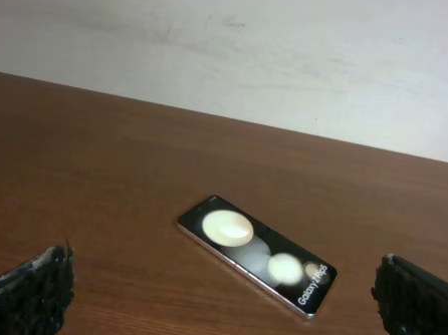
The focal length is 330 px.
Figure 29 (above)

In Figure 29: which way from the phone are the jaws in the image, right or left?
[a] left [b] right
a
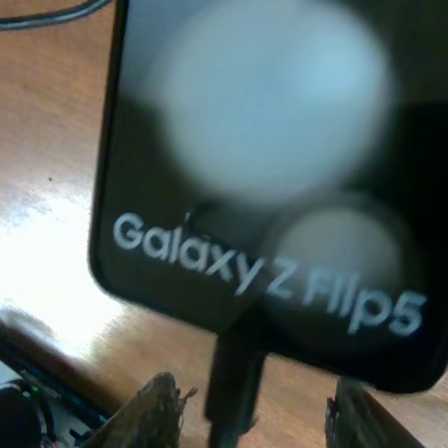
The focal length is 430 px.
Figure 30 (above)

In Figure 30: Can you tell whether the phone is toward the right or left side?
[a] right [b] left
a
